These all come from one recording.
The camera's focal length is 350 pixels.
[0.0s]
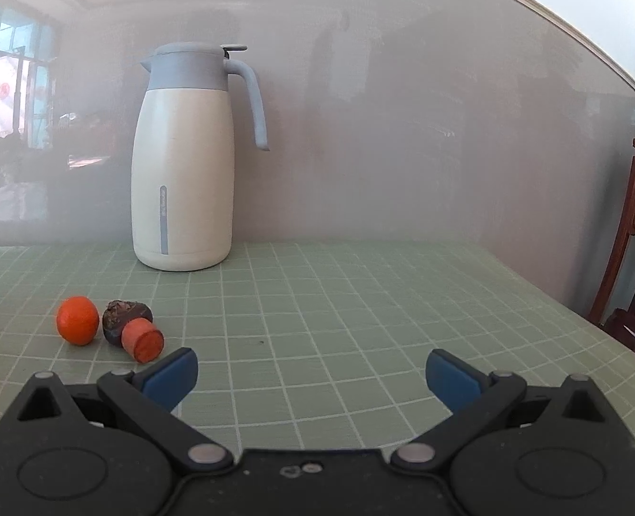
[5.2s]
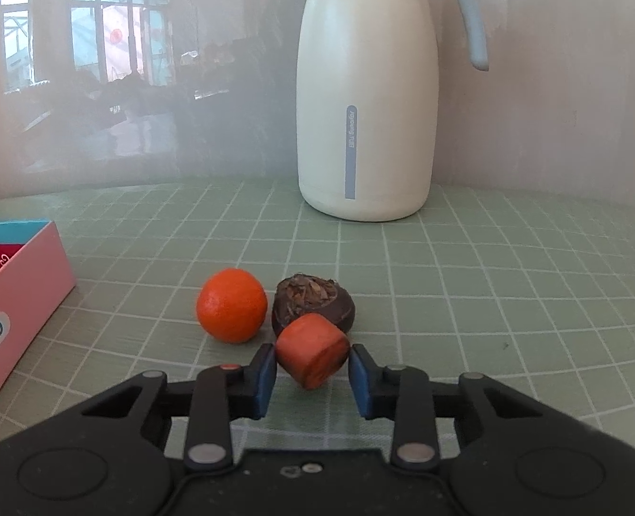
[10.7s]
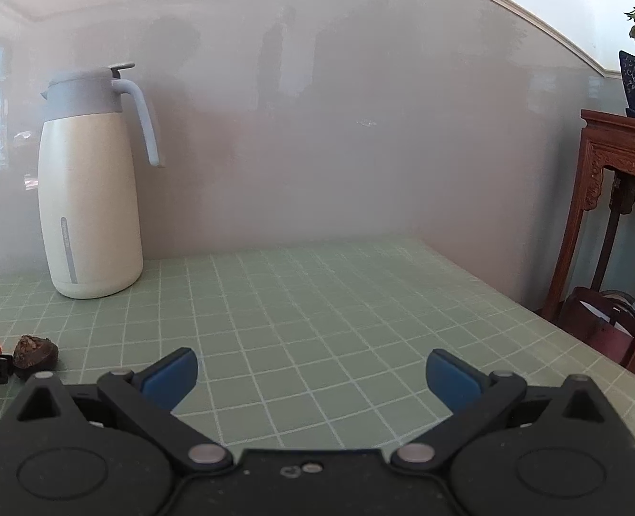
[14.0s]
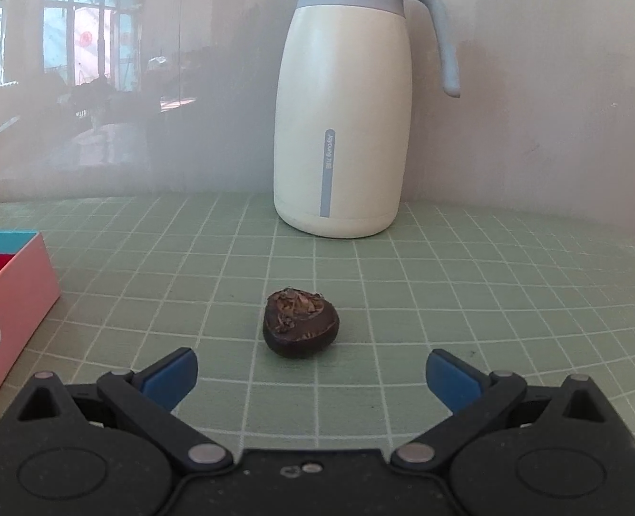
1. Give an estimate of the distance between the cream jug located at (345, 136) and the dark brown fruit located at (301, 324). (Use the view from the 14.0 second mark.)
Approximately 6.5 in.
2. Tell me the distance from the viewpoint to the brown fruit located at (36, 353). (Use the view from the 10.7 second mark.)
About 8.5 in from the camera.
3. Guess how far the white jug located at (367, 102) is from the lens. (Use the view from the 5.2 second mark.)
Its depth is about 10.0 in.
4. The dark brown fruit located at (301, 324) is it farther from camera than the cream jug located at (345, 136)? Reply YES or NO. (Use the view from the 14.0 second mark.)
NO.
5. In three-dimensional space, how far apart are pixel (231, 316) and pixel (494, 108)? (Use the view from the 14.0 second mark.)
Estimated: 15.2 in.
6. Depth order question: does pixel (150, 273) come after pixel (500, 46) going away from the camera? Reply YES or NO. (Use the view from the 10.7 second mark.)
NO.
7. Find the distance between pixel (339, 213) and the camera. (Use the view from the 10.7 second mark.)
Looks like 22.6 in.
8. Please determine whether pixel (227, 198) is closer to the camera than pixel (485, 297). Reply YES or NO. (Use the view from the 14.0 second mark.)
NO.
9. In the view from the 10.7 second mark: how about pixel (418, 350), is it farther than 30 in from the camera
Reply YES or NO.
NO.
